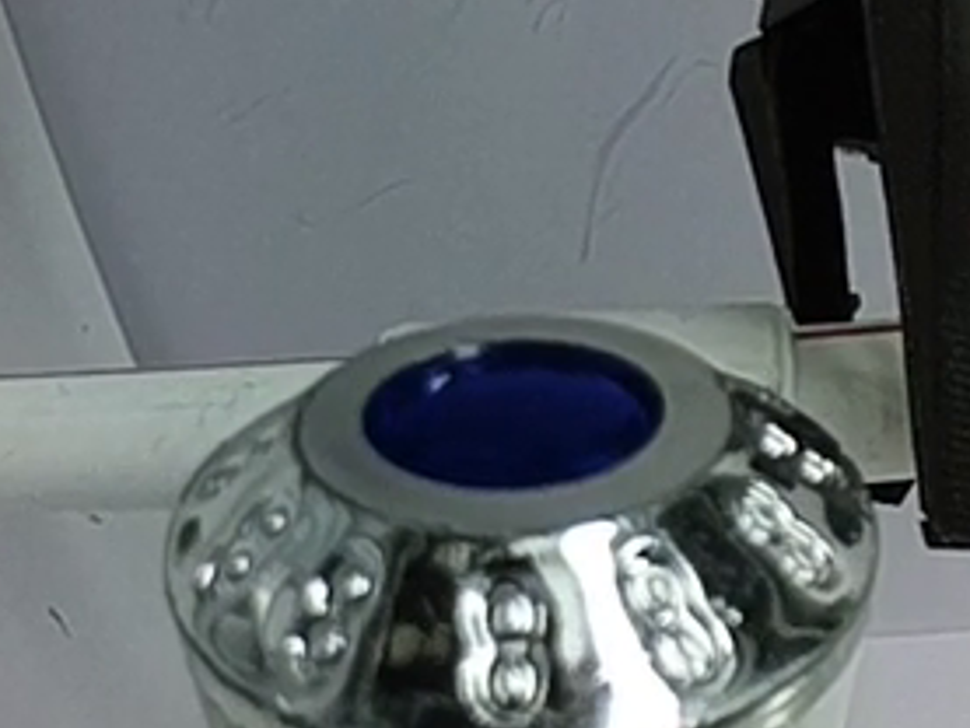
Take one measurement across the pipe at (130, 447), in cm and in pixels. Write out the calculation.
True size ≈ 2.3 cm
Endpoints: (127, 371), (133, 507)
Apparent size = √((133 − 127)² + (507 − 371)²) = 136 px
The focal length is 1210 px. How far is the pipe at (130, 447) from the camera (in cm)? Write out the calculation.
Depth = focal length × true size ÷ apparent size = 1210 × 2.3 ÷ 136 = 20.5 cm
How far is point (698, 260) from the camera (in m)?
0.60
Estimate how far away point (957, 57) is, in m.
0.14
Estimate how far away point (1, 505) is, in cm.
19.7
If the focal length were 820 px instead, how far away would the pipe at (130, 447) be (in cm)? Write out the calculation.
Depth = focal length × true size ÷ apparent size = 820 × 2.3 ÷ 136 = 13.9 cm
